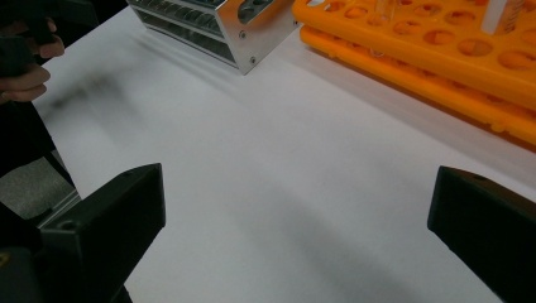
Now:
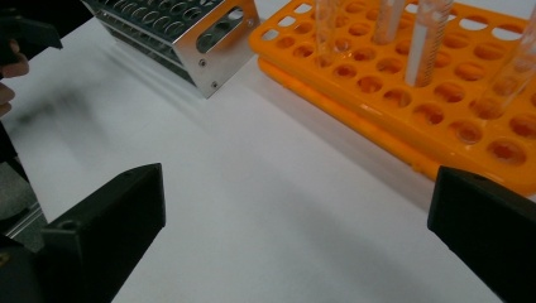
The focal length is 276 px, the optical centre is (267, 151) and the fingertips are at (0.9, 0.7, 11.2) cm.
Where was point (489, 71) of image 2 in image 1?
out of view
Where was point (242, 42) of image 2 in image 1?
[282, 15]
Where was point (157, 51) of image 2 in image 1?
[194, 27]
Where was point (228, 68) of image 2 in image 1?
[266, 44]
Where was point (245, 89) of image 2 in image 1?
[285, 63]
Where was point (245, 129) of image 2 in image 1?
[288, 102]
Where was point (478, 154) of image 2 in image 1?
out of view
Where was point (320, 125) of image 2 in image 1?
[371, 94]
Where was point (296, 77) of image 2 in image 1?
[345, 42]
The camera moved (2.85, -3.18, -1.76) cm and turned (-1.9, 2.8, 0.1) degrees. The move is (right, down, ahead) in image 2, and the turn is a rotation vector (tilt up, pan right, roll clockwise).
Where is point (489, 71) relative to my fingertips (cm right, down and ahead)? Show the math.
Match in image 1: out of view, so can't triangulate
Depth ≈ 17.9 cm
Right of the camera ≈ 14.6 cm
Down from the camera ≈ -5.3 cm
From the fingertips = (right, down, depth) − fingertips = (14.6, -5.3, 17.9) − (0.9, 0.7, 11.2) = (13.7, -6.0, 6.7) cm
Would closing now pinch that exact spot? no
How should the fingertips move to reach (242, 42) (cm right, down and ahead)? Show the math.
Match in image 1: (282, 15)
Lens distortion: small
Corrected for the turn = (282, 15) rotated by (1.9, -2.8, -0.1) degrees = (268, 4)
Disparity in y = 4 − 42 = -38 px
Pixels from centre = 4 − 151 = -147 px
Depth = (focal length × move down − pixels from centre × move ahead) ÷ disparity = (276 × (-3.18) − (-147) × (-1.76)) ÷ (-38) = (-877.68 − 258.72) ÷ (-38) = -1136.4 ÷ (-38) = 29.9 cm
Right of the camera = (x − centre x) × depth ÷ focal length = (242 − 267) × 29.9 ÷ 276 = -2.7 cm
Down from the camera = (y − centre y) × depth ÷ focal length = (42 − 151) × 29.9 ÷ 276 = -11.8 cm
From the fingertips = (right, down, depth) − fingertips = (-2.7, -11.8, 29.9) − (0.9, 0.7, 11.2) = (-3.6, -12.5, 18.7) cm
Would closing now pinch that exact spot? no
